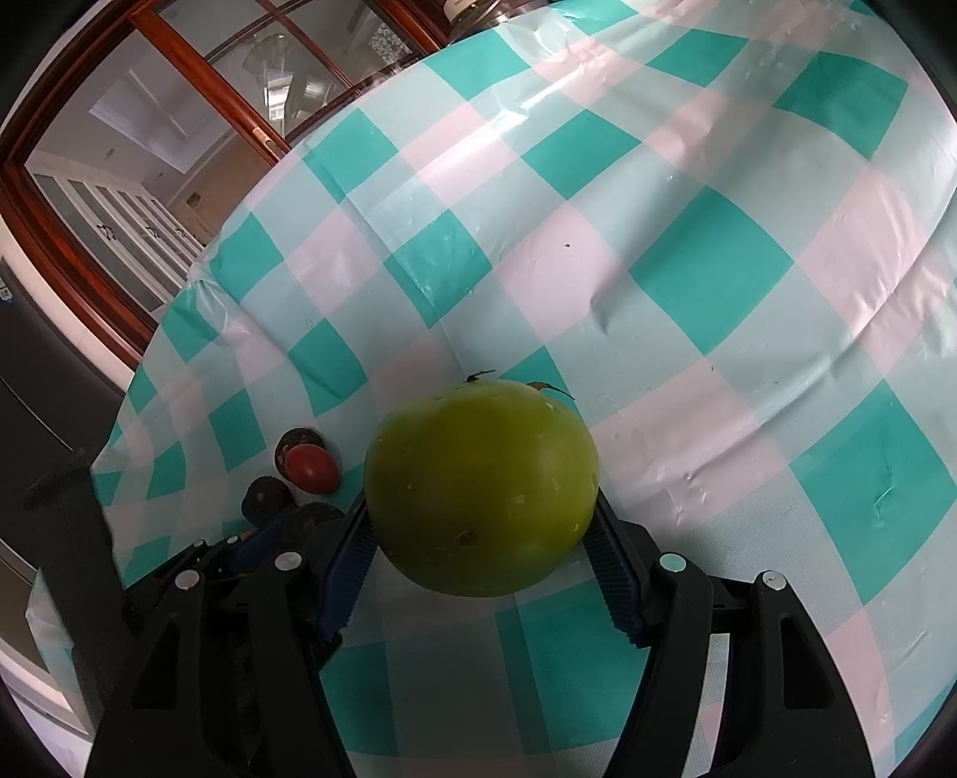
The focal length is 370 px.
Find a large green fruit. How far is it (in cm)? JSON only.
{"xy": [483, 474], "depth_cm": 8.1}
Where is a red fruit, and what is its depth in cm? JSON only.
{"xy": [310, 468], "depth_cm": 20.9}
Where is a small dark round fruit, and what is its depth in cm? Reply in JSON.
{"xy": [267, 495], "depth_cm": 22.8}
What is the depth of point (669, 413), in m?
0.124
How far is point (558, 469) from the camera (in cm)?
8.5
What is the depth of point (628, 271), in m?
0.154
